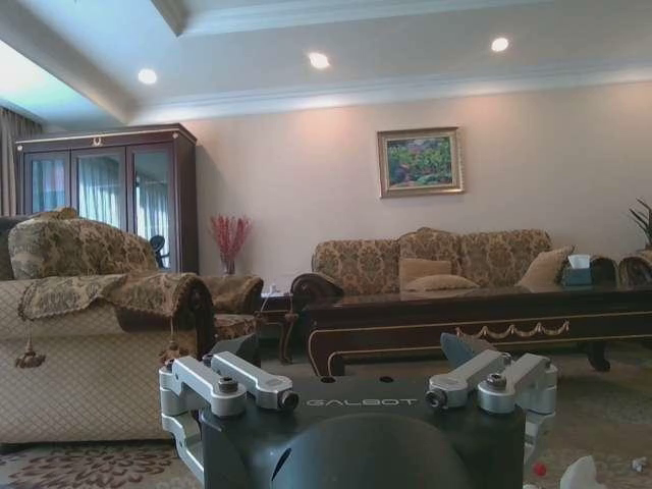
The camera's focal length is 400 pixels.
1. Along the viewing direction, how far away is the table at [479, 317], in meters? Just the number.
1.61
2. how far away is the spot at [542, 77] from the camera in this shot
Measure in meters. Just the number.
3.79
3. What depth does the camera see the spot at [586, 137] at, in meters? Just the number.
3.73
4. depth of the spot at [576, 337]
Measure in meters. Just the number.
1.59
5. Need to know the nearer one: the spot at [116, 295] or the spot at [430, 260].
spot at [116, 295]
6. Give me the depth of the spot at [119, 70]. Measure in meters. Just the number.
3.41
